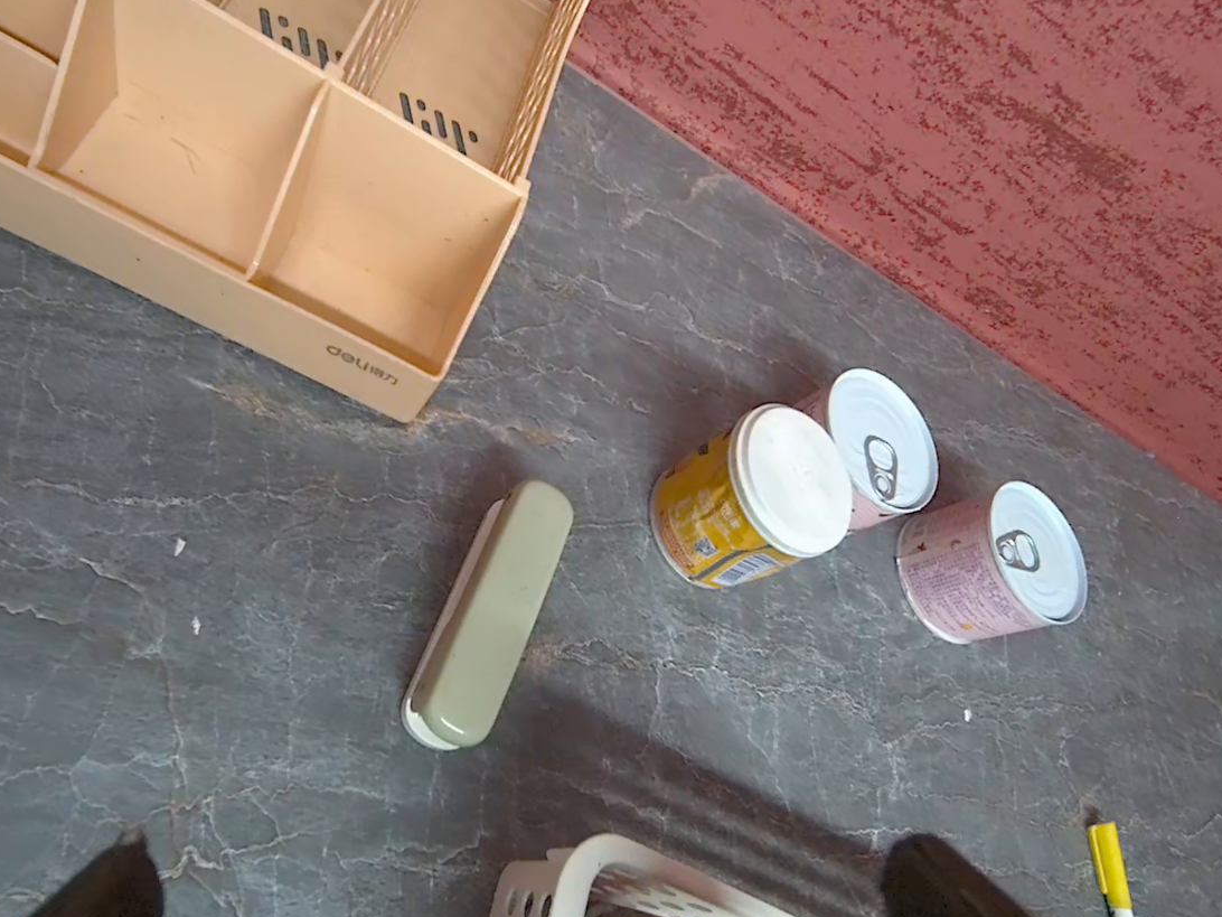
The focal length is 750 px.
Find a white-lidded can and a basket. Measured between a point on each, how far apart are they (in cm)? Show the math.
White-lidded can: at (988, 559), depth ≈ 40.3 cm
Basket: at (630, 862), depth ≈ 23.2 cm
Difference across the image ≈ 22.6 cm
Depth difference = 40.3 - 23.2 = 17.1 cm
Straight-line distance = √(difference across the image² + depth difference²) = √(22.6² + 17.1²) = 28.3 cm
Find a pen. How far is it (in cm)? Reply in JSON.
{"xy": [1107, 858], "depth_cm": 43.0}
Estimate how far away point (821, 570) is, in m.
0.426
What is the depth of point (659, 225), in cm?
47.4
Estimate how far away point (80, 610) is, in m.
0.267
